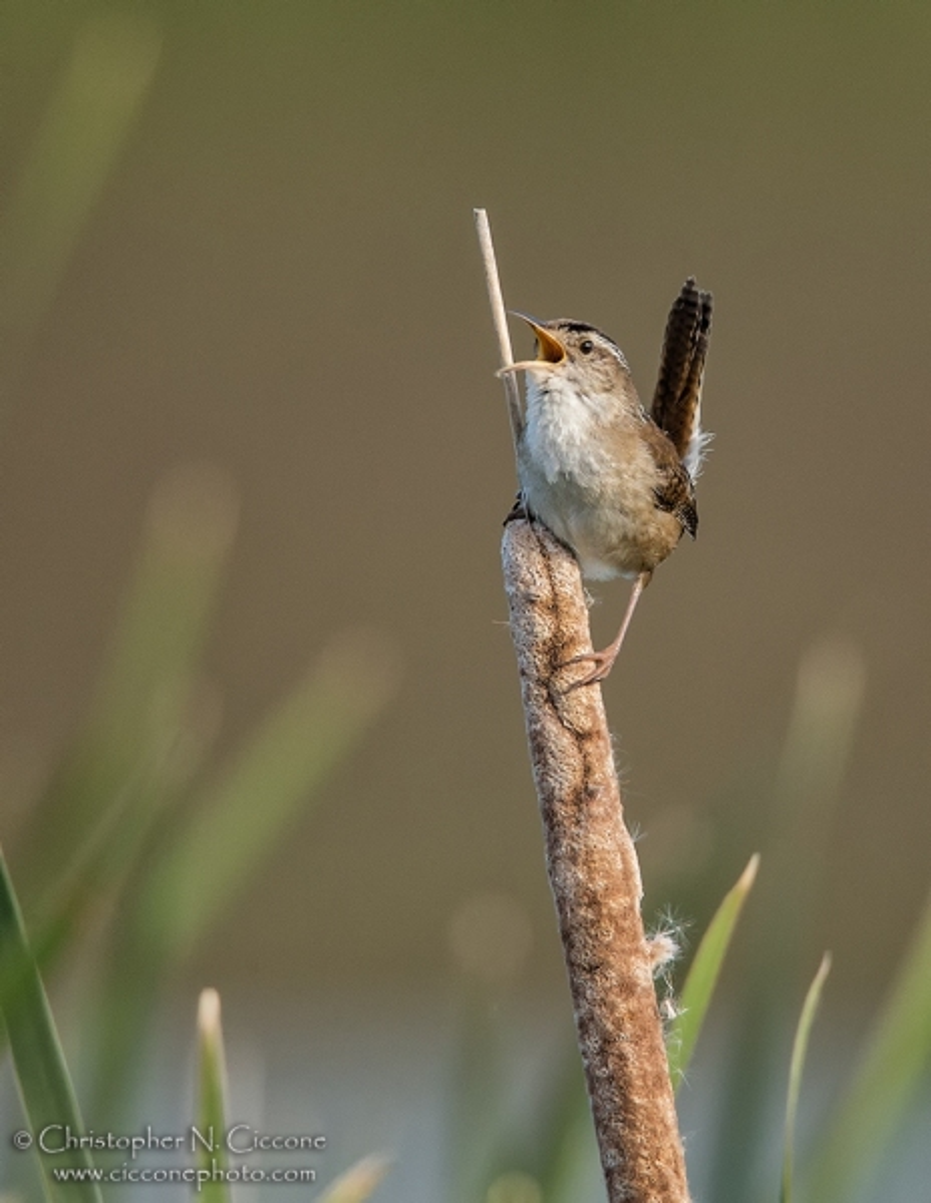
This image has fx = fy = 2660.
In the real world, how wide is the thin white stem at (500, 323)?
3 millimeters

